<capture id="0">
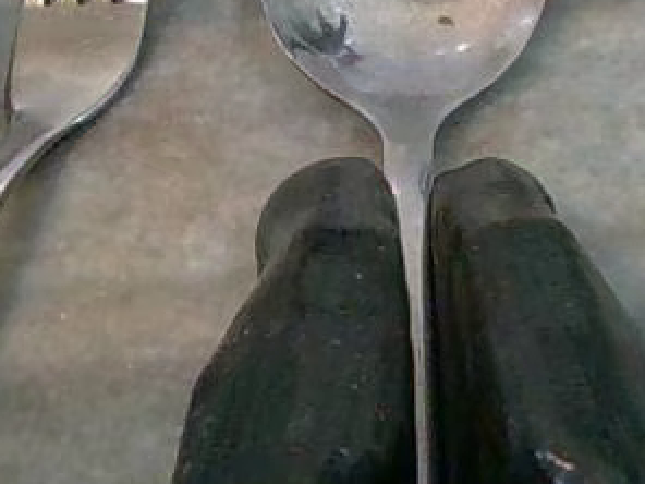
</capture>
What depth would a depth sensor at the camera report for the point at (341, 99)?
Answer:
11.6 cm.
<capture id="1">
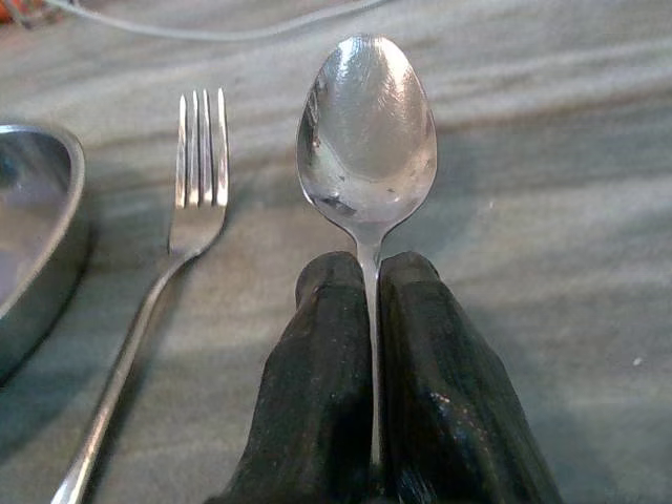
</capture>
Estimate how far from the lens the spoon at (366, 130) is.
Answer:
11.9 cm.
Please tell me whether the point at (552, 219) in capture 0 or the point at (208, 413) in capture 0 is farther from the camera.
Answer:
The point at (552, 219) in capture 0.
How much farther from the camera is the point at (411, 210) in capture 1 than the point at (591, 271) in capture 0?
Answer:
3.2 cm.
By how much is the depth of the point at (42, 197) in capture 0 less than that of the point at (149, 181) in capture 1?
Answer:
5.7 cm.
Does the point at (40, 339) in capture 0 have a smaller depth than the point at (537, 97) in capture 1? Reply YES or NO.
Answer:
YES.
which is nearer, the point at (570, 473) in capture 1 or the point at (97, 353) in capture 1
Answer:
The point at (570, 473) in capture 1.
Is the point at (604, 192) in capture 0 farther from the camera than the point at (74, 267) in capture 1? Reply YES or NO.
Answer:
NO.
